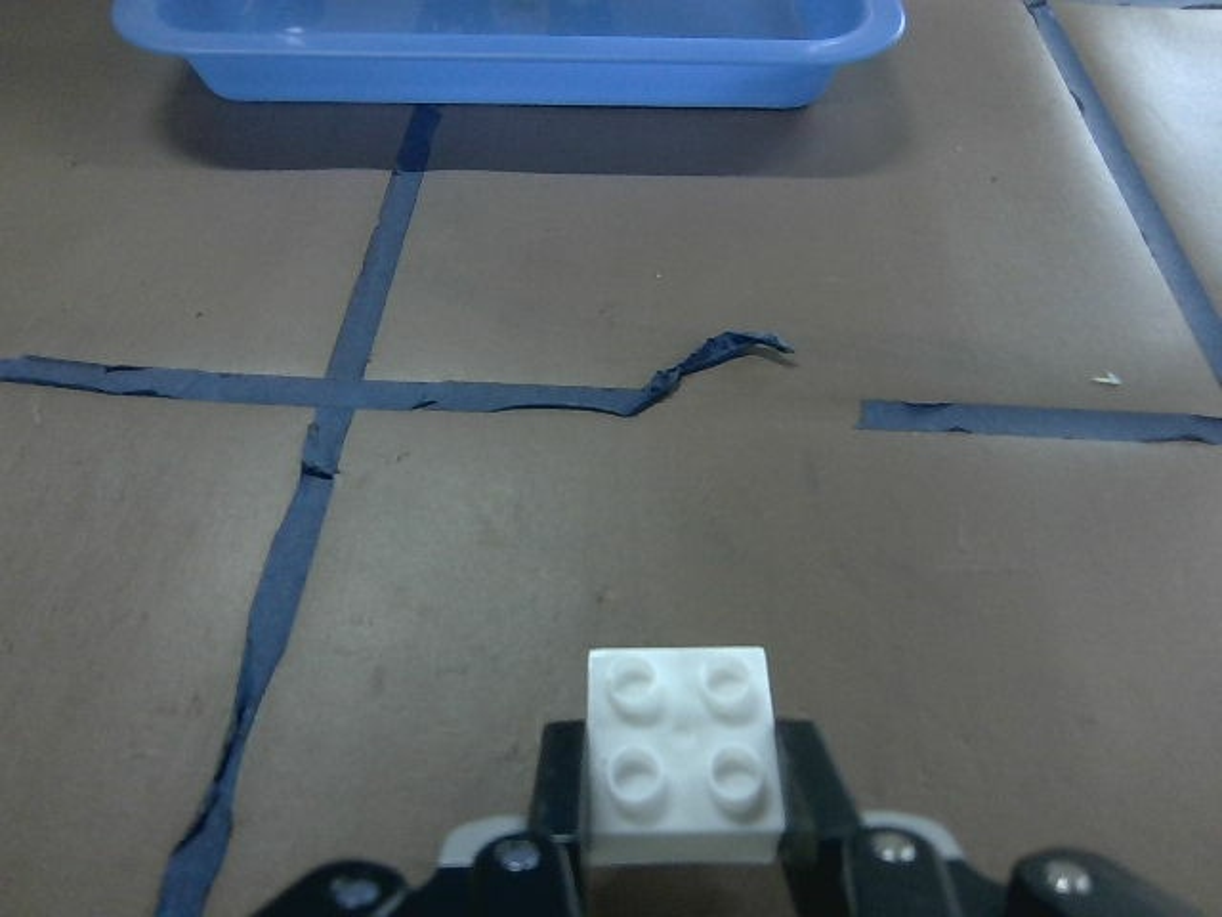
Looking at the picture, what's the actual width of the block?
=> Probably around 3.1 centimeters.
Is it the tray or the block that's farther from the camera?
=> The tray is farther.
